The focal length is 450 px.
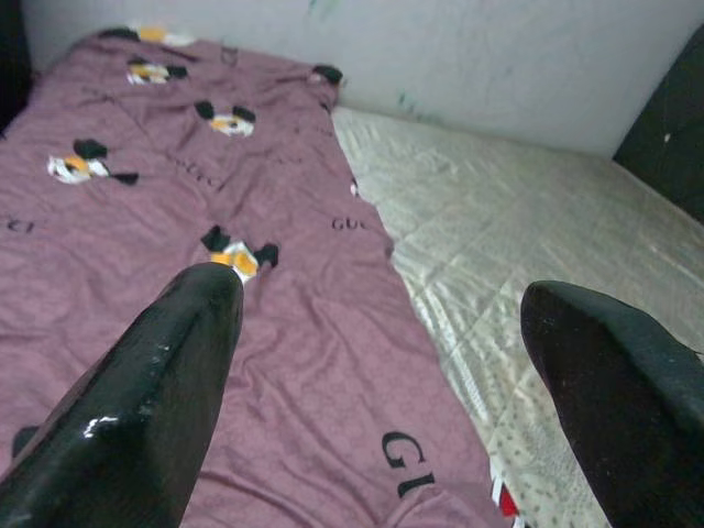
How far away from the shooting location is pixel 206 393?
3.14 inches

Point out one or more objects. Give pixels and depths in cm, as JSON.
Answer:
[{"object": "blanket", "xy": [165, 219], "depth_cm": 66.2}]

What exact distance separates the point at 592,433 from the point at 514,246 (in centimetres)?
88.4

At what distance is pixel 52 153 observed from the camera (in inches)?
28.13

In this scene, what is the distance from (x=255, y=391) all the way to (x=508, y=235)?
2.202 ft

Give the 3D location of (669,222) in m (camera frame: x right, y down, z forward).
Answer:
(0.909, -0.116, 1.286)

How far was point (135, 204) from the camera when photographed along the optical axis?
67.3cm

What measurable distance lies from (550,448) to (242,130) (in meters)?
0.797

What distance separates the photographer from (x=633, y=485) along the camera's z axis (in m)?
0.066

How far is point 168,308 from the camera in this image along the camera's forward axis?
75 millimetres

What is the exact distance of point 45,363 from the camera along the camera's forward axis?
440 mm

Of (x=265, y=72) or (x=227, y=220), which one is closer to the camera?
(x=227, y=220)

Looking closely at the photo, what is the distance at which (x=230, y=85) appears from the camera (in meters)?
1.064

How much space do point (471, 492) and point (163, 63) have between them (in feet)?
3.524

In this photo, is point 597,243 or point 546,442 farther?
point 597,243

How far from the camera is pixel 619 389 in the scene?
69mm

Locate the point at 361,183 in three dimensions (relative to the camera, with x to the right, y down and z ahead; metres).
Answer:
(0.013, -0.170, 0.952)

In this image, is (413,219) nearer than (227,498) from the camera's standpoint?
No
